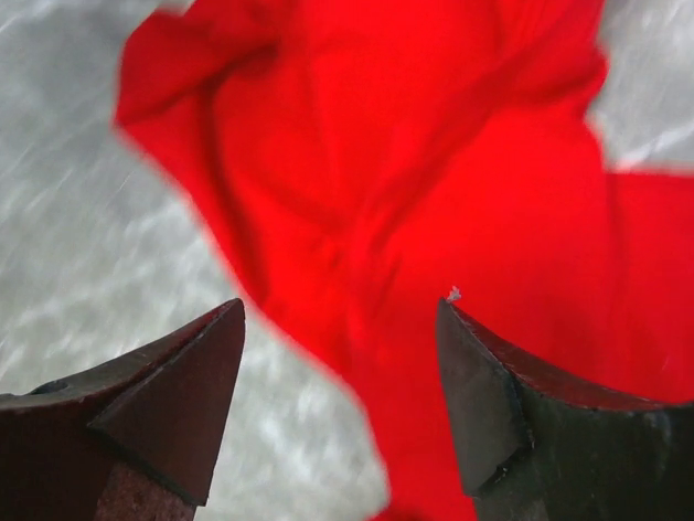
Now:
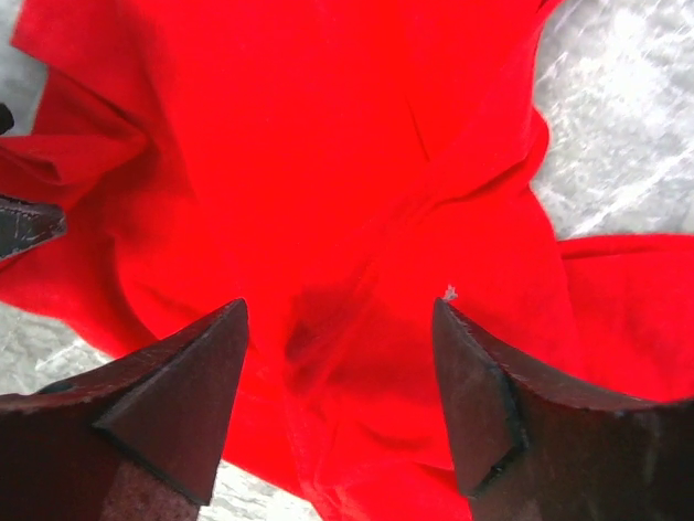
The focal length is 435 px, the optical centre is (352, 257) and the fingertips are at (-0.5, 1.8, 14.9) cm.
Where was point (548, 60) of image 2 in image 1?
[616, 10]
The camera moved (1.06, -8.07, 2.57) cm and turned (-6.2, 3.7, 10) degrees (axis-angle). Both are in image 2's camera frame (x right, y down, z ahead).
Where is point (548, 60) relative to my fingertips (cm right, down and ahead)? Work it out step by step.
In image 1: (616, 10)
Lens distortion: small
Corrected for the turn = (616, 10) rotated by (6.2, -3.7, -10) degrees = (545, -89)
Shift in y = -89 - 60 = -149 px
Pixels from centre = -89 - 257 = -346 px
Depth = (focal length * move down - pixels from centre * move ahead) / shift = (435 * (-8.07) - (-346) * 2.57) / (-149) = (-3510.45 - (-889.22)) / (-149) = -2621.23 / (-149) = 17.6 cm
Right of the camera = (x - centre x) * depth / focal length = (548 - 352) * 17.6 / 435 = 7.9 cm
Down from the camera = (y - centre y) * depth / focal length = (60 - 257) * 17.6 / 435 = -8.0 cm
From the fingertips = (right, down, depth) - fingertips = (7.9, -8.0, 17.6) - (-0.5, 1.8, 14.9) = (8.4, -9.8, 2.7) cm
Between the fingers? no
